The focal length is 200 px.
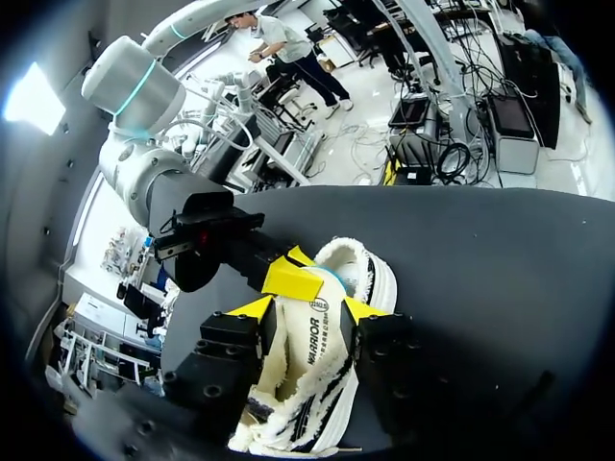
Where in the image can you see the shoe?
(322, 355)

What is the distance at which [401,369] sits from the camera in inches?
2.18

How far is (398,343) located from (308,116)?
2918mm

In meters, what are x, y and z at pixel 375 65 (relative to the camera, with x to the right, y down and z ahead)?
(0.982, -2.400, 2.218)

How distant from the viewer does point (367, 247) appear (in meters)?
0.20

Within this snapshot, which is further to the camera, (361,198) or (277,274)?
(361,198)

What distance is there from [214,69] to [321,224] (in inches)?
203.50

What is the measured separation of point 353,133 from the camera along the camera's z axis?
171.0cm

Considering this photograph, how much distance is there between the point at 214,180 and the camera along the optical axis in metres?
1.11

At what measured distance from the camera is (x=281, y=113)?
2.00 meters

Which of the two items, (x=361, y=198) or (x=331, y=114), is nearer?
(x=361, y=198)

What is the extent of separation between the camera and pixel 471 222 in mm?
139

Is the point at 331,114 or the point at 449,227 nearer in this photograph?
the point at 449,227

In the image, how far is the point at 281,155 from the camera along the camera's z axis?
1.63 m

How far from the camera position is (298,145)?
1732 millimetres

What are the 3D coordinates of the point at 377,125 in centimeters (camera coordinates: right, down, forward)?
(58.8, -87.7, 154.6)

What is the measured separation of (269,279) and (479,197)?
19.7cm

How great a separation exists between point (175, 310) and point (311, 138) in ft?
5.94
